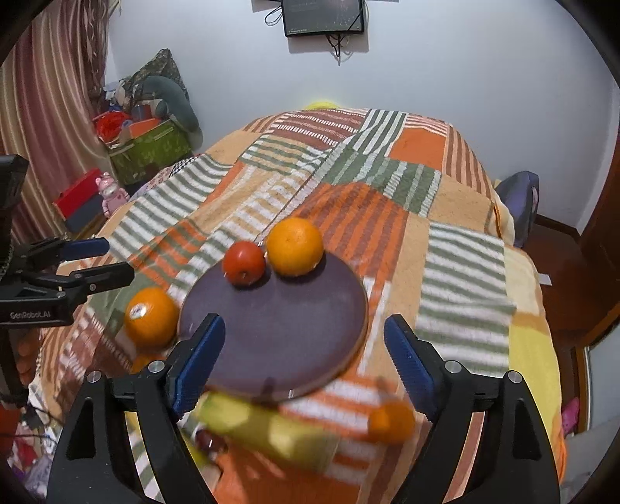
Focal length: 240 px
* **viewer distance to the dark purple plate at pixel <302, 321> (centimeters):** 22.7
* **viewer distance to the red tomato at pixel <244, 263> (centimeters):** 24.6
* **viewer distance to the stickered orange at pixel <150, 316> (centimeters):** 19.3
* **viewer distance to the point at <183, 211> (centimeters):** 39.3
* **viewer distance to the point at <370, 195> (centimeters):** 35.9
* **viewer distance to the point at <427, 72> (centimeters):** 79.8
